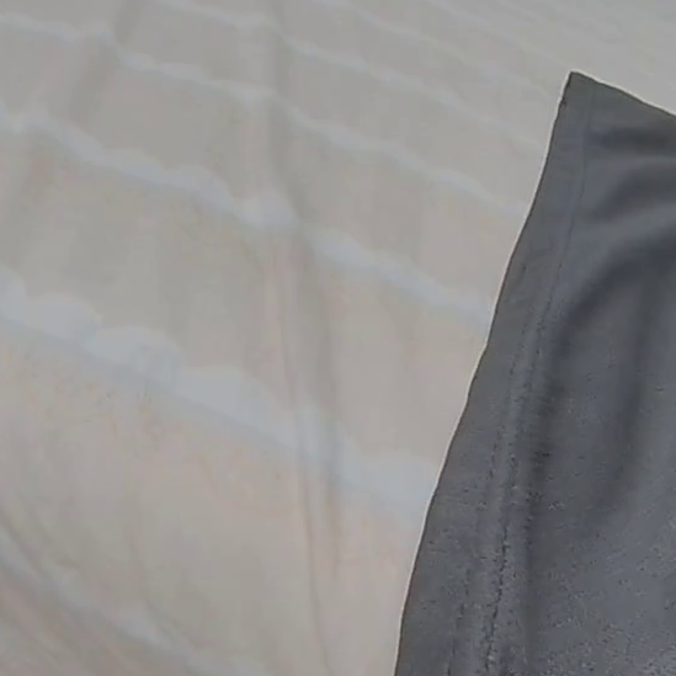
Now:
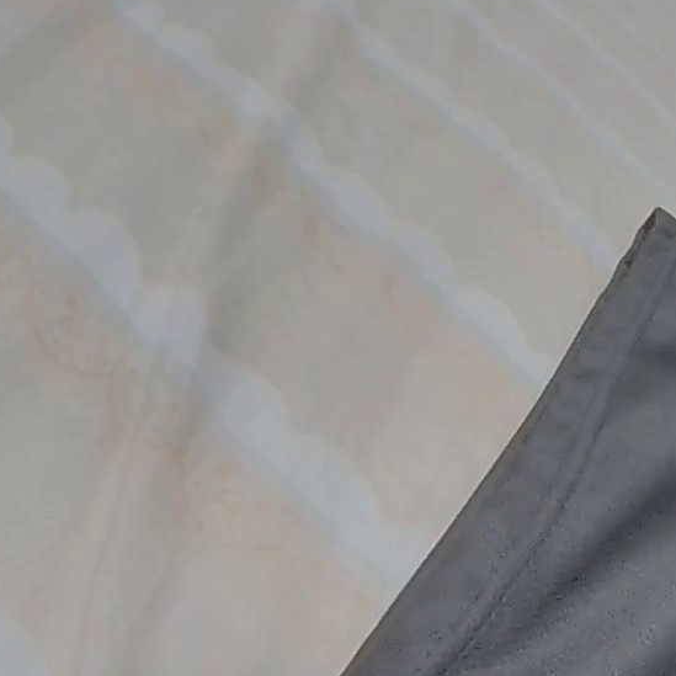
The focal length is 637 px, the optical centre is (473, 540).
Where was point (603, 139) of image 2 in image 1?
[487, 68]
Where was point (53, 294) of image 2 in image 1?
[183, 211]
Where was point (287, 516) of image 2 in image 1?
[386, 292]
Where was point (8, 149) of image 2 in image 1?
[103, 147]
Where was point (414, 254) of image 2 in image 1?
[395, 156]
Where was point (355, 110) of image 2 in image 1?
[314, 86]
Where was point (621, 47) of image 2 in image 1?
[472, 5]
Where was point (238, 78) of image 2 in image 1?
[228, 83]
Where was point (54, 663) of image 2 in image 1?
[275, 382]
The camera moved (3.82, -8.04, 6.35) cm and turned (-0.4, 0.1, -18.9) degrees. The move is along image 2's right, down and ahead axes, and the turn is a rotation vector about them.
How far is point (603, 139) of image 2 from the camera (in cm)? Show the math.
In image 1: (487, 68)
Lens distortion: too large to triangulate
Estimated depth ≈ 25.8 cm
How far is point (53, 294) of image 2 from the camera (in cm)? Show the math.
In image 1: (183, 211)
Lens distortion: too large to triangulate
Estimated depth ≈ 12.1 cm
